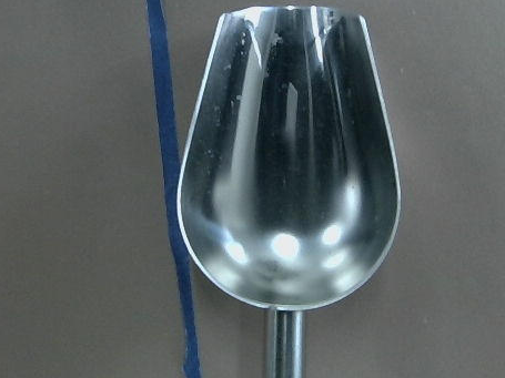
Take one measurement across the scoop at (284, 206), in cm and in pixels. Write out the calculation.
Physical size ≈ 10.3 cm
Edges: (178, 206), (399, 206)
Apparent size = 399 - 178 = 221 px
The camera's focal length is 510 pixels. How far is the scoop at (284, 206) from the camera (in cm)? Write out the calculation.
Distance = focal length * physical size / apparent size = 510 * 10.3 / 221 = 23.8 cm
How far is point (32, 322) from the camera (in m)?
0.279
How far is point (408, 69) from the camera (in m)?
0.267
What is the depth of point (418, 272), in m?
0.263
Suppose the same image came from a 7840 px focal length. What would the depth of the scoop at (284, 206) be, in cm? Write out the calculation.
Distance = focal length * physical size / apparent size = 7840 * 10.3 / 221 = 365.4 cm
